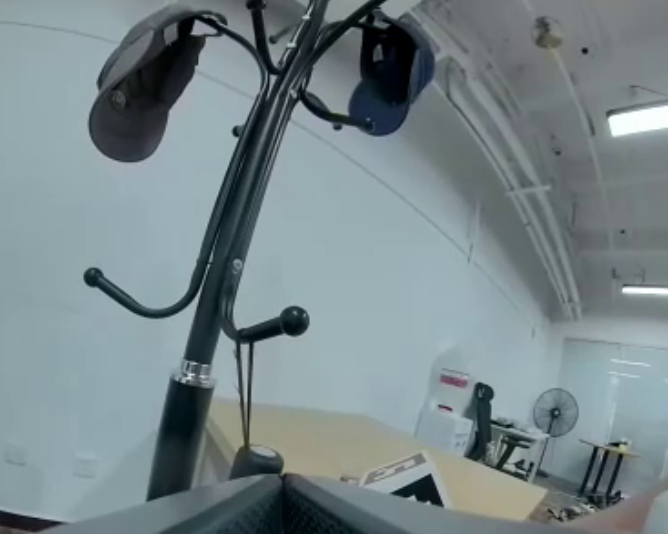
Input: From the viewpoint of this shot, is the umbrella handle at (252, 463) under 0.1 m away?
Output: no
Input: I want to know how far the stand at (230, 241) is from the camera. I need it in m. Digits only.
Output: 0.29
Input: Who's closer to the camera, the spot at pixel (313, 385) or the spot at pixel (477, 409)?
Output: spot at pixel (313, 385)
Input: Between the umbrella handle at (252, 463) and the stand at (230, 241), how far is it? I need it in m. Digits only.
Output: 0.22
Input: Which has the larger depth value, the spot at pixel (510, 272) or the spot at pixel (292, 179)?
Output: spot at pixel (510, 272)
